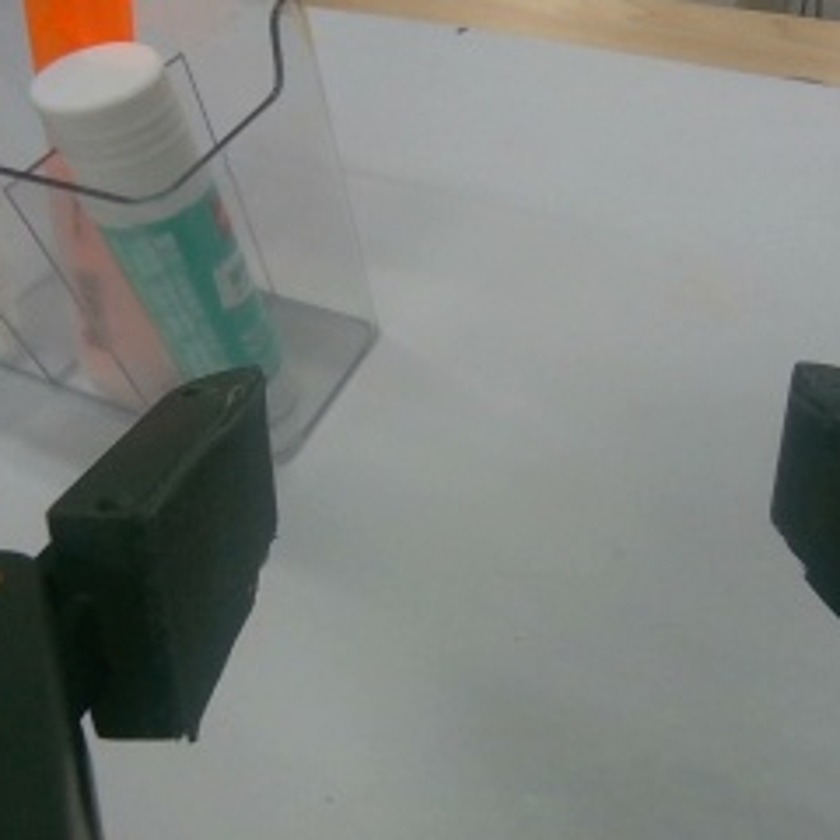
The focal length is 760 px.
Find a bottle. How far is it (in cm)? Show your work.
Pixel: (103, 96)
Opposite edges: (111, 246), (219, 197)
Size in the image = sqrt((219 - 111)**2 + (246 - 197)**2) = 119 px
True size ~ 2.4 cm
Distance from the camera = focal length * true size / size in the image = 760 * 2.4 / 119 = 15.3 cm
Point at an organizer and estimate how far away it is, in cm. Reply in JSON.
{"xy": [1, 288], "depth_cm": 19.4}
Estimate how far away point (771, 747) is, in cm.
15.4
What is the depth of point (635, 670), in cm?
16.6
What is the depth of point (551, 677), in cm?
16.6
